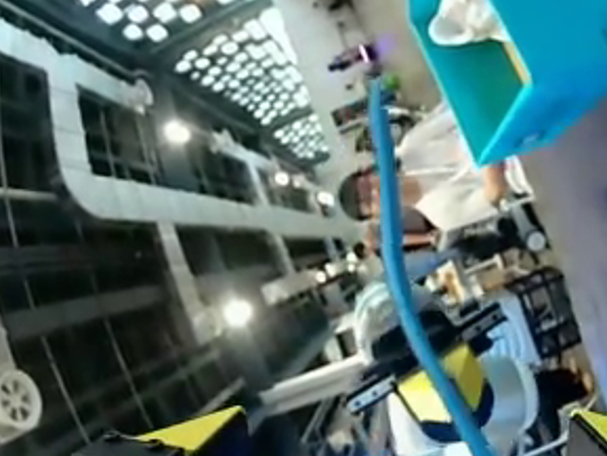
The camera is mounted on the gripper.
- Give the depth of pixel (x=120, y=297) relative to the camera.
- 5.34 metres.
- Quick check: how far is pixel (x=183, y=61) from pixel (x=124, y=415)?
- 5.73 metres.
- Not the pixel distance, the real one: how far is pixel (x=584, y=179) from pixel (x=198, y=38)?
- 7.73 metres.
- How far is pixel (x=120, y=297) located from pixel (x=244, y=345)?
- 2.49 metres.
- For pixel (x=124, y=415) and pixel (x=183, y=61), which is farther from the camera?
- Pixel (x=183, y=61).
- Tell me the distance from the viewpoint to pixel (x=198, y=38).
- 7.18 metres.
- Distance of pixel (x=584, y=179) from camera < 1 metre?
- Yes.
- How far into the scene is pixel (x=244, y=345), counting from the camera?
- 7.11 metres.
